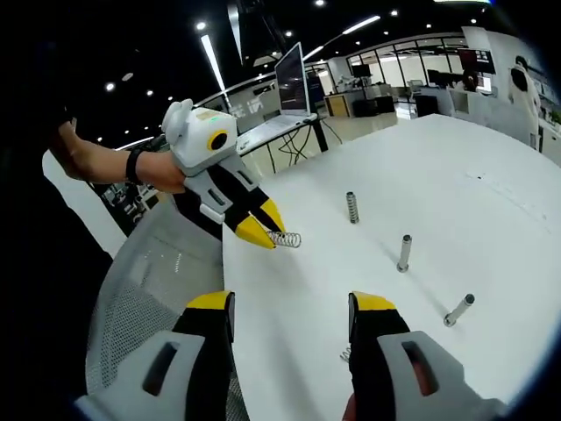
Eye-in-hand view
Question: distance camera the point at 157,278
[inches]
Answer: I'd estimate 9.4 in.

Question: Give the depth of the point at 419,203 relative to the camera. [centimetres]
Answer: Roughly 28.4 cm from the viewpoint.

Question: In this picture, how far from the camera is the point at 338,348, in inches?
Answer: Its depth is about 6.3 in.

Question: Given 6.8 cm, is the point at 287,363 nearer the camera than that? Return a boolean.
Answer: False

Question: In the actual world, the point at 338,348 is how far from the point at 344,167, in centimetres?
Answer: Around 45.0 cm, point to point.

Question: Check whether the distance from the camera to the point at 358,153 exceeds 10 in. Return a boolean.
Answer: True

